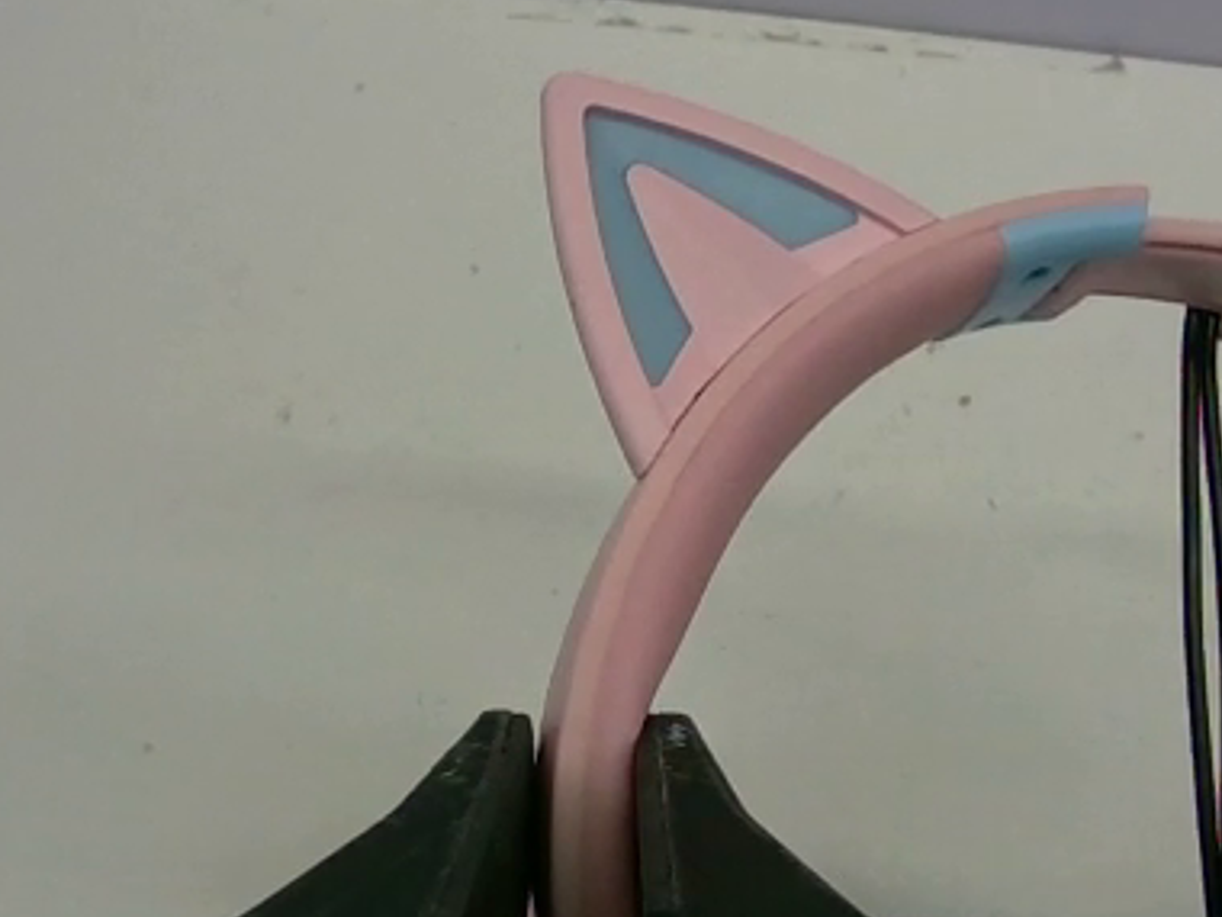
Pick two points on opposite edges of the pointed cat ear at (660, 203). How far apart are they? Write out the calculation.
Actual size: about 4.0 cm
Edges: (556, 82), (764, 323)
Size in pixels = sqrt((764 - 556)^2 + (323 - 82)^2) = 318 px
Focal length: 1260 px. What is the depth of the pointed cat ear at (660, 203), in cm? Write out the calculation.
Depth = focal length * actual size / size in pixels = 1260 * 4.0 / 318 = 15.8 cm
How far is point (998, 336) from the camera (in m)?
0.505
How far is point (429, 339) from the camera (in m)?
0.480
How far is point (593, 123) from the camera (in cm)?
15.4
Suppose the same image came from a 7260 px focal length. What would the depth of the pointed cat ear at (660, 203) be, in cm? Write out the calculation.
Depth = focal length * actual size / size in pixels = 7260 * 4.0 / 318 = 91.3 cm
